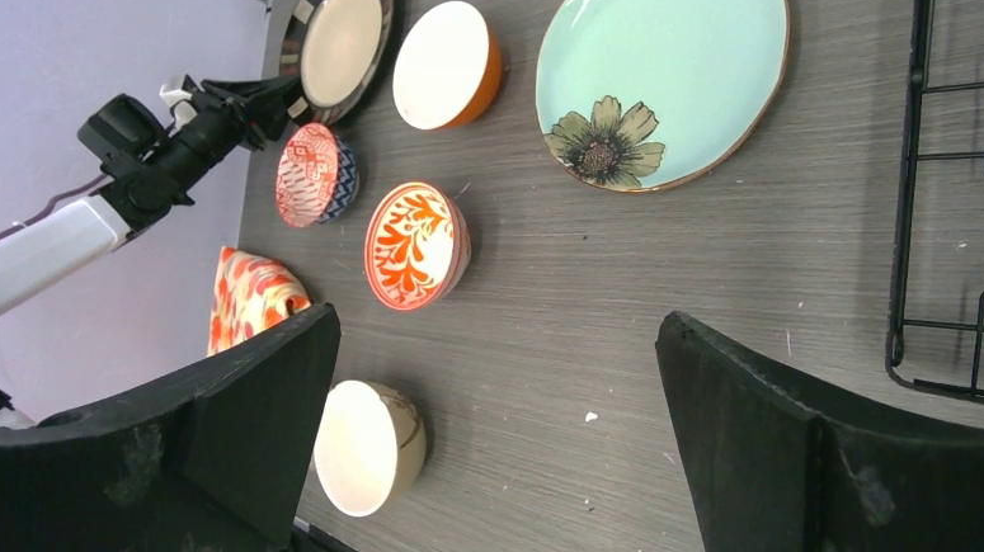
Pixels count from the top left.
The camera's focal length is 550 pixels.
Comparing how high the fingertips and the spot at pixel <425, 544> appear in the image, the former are higher.
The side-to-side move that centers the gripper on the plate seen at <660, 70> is 12.0 cm to the right.
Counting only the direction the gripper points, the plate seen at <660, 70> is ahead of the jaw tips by 28.7 cm.
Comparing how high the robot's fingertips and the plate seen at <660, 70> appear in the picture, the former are lower.
